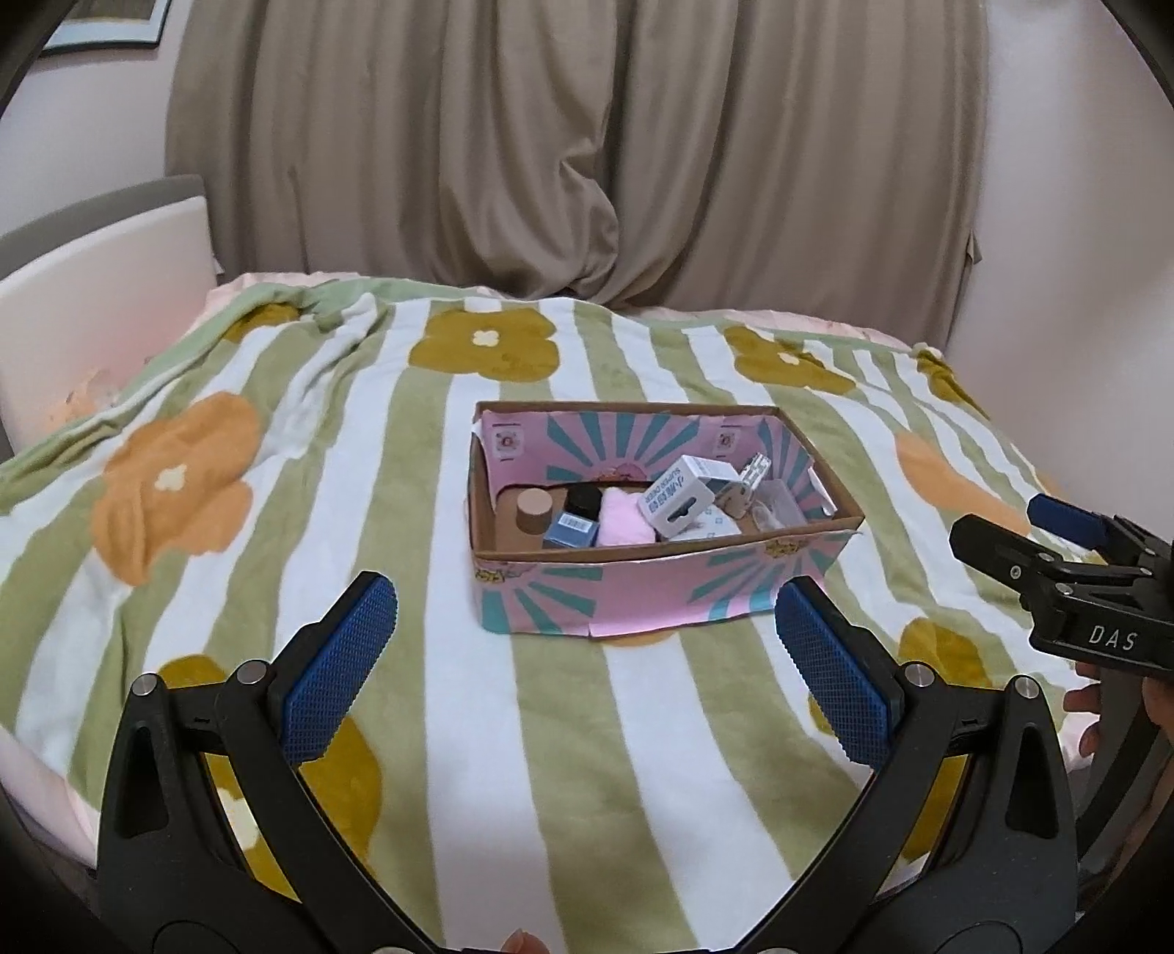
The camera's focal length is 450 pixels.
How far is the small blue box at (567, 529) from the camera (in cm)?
37.8
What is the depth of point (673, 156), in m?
0.787
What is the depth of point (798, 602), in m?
0.097
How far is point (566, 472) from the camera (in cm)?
45.1
